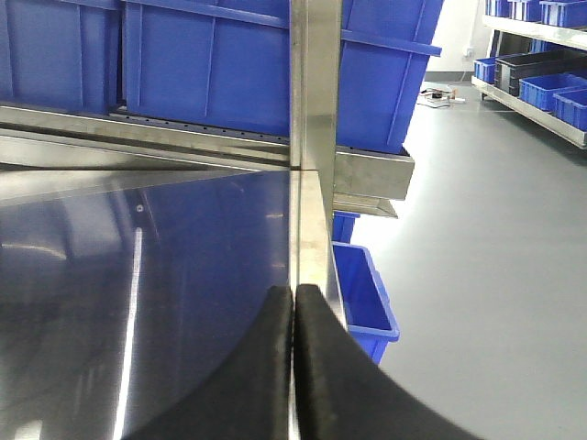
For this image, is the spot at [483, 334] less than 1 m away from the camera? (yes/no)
No.
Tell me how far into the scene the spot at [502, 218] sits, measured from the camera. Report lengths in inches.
It's about 86.4 in away.
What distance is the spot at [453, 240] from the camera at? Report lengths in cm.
Looks like 200.0 cm.
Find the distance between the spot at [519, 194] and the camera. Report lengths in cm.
Depth: 245.1 cm.
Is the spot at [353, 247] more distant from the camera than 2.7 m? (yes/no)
No.
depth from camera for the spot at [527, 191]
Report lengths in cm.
250.2 cm from the camera.
